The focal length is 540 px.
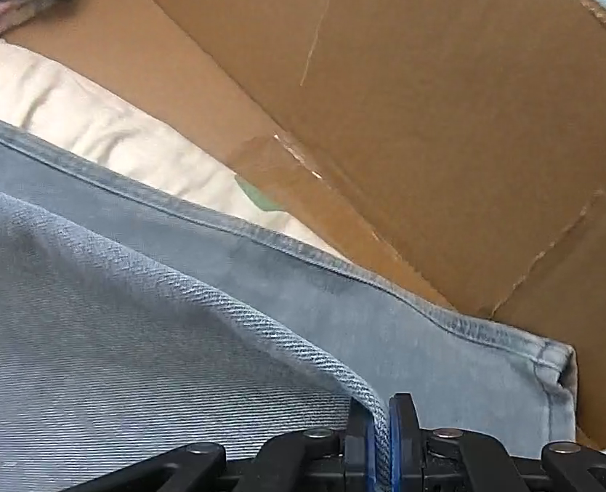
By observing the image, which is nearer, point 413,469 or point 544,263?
point 413,469

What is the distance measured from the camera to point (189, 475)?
0.08 metres

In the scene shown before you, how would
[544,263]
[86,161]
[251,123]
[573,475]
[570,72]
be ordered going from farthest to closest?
[251,123] > [86,161] > [544,263] > [570,72] > [573,475]

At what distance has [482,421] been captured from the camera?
28.6 centimetres

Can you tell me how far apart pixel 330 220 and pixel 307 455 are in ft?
0.93

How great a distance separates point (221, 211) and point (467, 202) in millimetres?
151

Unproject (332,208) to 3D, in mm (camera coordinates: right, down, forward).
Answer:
(20, -26, 375)

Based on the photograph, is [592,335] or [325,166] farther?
[325,166]

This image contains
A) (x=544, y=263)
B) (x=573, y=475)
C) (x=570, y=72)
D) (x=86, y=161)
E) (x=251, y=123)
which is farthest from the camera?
(x=251, y=123)

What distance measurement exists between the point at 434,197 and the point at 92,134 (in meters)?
0.24

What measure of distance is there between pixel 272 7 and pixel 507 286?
0.26 meters

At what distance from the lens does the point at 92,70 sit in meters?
0.42

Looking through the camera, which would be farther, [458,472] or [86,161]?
[86,161]

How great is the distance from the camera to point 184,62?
17.56 inches

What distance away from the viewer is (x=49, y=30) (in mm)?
441

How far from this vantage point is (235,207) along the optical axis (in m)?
0.35

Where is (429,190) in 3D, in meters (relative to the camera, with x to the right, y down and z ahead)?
(0.077, -0.034, 0.323)

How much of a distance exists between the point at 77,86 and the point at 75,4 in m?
0.16

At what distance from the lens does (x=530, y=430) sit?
28.6cm

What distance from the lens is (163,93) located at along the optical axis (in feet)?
1.36

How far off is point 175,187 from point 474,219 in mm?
190

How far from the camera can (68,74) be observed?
15.28 inches

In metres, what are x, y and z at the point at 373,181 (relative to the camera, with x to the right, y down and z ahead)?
(0.047, -0.044, 0.359)
